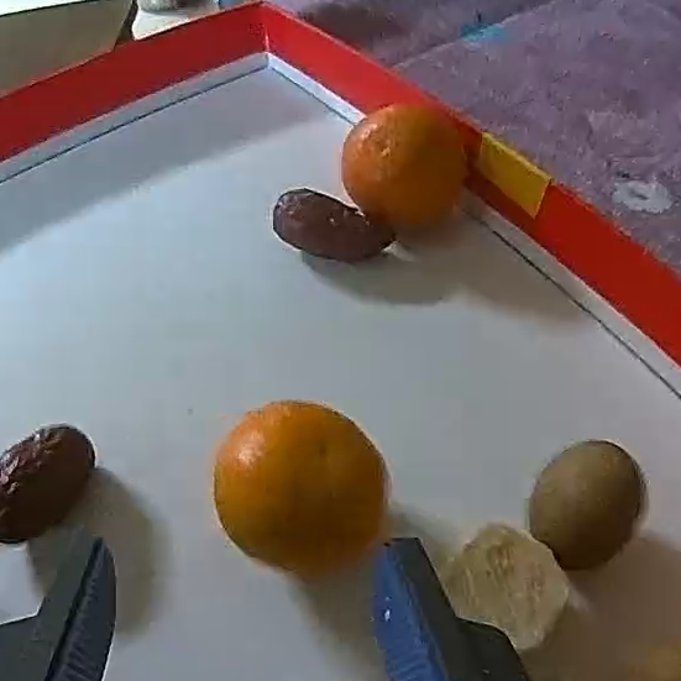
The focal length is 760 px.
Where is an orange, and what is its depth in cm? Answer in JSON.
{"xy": [298, 483], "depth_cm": 13.4}
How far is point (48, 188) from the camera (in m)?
0.242
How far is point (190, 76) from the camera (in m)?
0.263
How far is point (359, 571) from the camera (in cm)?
15.1
